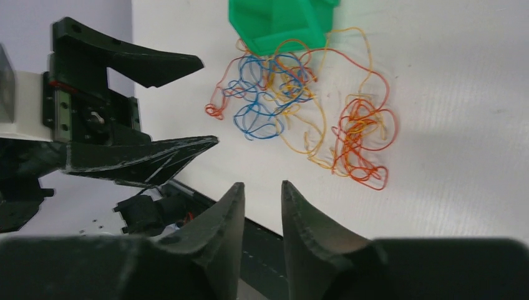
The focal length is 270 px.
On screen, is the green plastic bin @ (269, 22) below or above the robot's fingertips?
above
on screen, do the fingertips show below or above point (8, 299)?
above
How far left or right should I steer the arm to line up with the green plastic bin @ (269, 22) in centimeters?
right: 1.2 cm
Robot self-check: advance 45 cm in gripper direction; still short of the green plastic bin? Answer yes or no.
no
